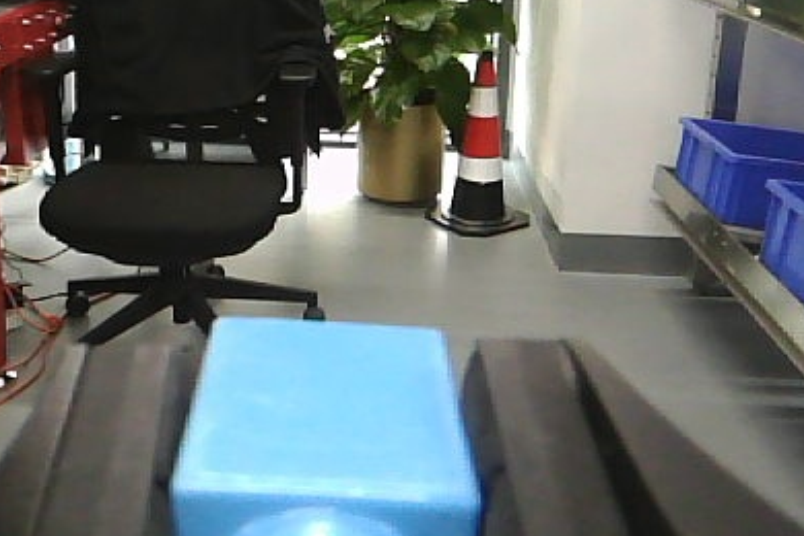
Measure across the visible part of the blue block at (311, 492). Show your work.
Physical size ≈ 2.5 cm
Edge pixels: (172, 492), (479, 492)
Apparent size = 479 − 172 = 307 px
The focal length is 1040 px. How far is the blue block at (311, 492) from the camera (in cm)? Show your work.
Depth = focal length × physical size / apparent size = 1040 × 2.5 / 307 = 8.5 cm
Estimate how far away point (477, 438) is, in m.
0.093
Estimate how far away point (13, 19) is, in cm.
220.8
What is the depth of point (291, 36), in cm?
234.6
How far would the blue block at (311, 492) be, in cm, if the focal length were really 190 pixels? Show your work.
Depth = focal length × physical size / apparent size = 190 × 2.5 / 307 = 1.5 cm
